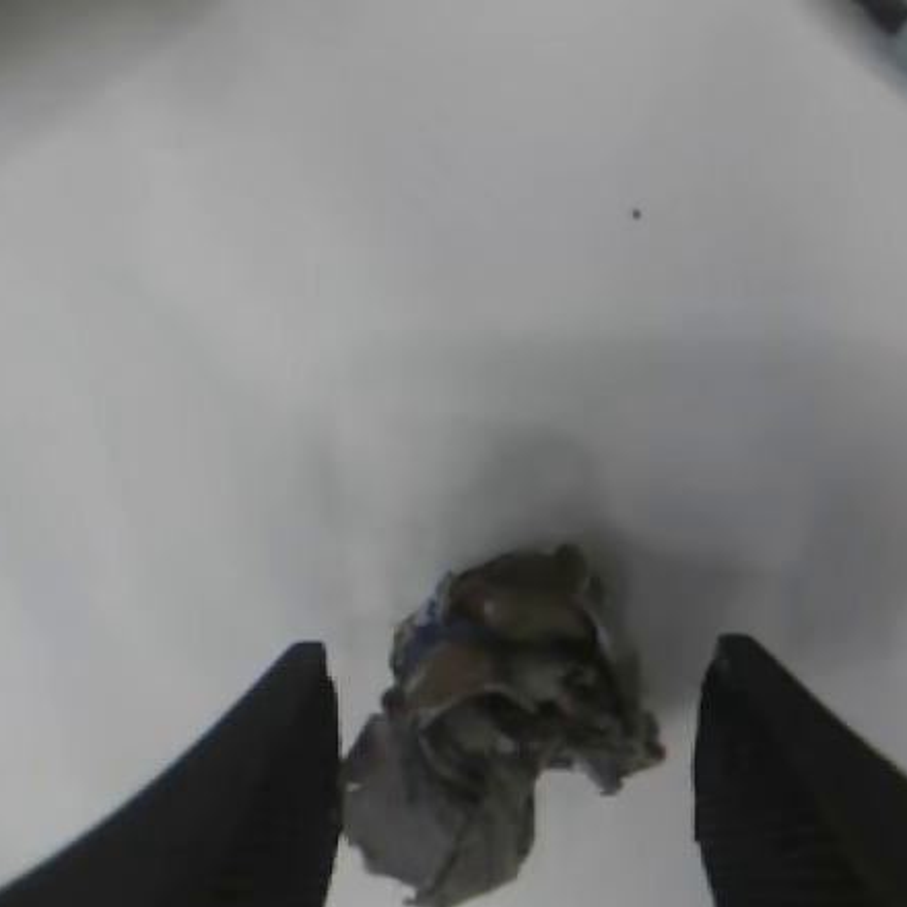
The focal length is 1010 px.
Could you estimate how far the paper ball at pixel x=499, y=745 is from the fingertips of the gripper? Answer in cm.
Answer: 1.2
